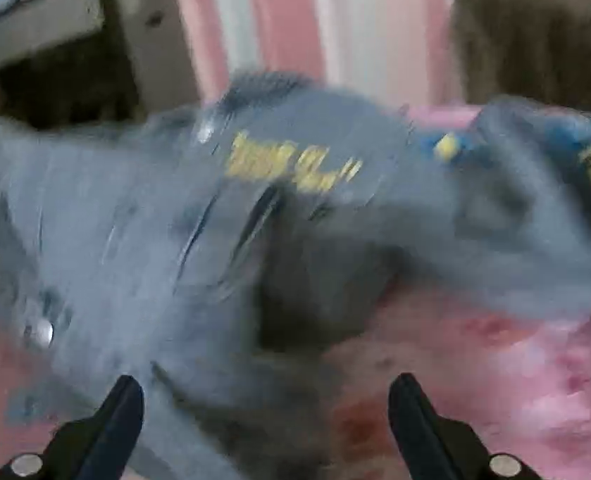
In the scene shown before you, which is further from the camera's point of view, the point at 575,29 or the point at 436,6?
the point at 436,6

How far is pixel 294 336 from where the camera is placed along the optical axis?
0.680 feet

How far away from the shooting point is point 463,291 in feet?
0.732

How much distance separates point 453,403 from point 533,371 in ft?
0.143

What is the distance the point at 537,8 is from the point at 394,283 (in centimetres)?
45.1

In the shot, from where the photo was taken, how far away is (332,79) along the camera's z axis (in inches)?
39.23

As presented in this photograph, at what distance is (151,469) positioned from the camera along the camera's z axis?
16.1cm

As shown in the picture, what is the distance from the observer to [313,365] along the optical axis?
0.197 metres

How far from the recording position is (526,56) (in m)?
0.468

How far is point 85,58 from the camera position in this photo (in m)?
0.741

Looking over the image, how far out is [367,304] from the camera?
0.734 ft

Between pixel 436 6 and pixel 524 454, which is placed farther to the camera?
pixel 436 6

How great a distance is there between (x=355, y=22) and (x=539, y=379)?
36.44 inches

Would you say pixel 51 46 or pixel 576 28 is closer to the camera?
pixel 576 28

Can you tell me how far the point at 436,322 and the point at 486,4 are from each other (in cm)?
57.7

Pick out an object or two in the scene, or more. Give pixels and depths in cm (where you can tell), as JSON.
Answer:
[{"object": "jacket", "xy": [158, 238]}, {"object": "grey cabinet", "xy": [66, 20], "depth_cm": 68.4}, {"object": "brown upholstered seat", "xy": [580, 41], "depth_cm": 40.2}]

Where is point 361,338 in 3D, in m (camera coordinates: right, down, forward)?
(0.033, 0.049, 0.211)

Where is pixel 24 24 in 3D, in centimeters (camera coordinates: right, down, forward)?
(-56.0, -46.9, 69.5)
